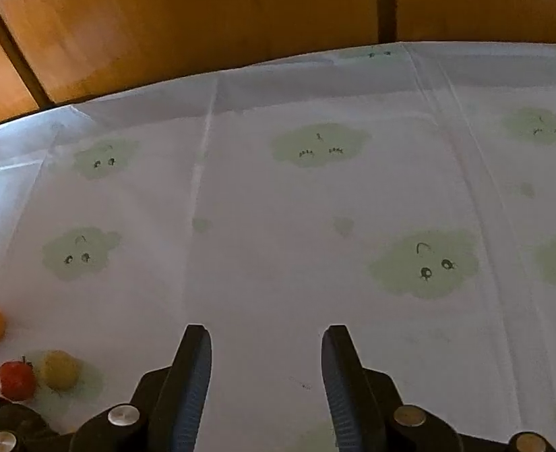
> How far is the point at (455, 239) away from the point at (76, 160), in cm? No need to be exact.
~31 centimetres.
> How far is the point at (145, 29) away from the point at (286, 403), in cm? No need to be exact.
~34 centimetres.
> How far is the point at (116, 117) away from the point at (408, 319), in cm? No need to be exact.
~30 centimetres.
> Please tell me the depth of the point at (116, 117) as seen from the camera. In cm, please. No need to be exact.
~35 centimetres.
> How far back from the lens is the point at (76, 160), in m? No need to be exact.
~0.33 metres.
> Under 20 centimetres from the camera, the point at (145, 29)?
Nope.
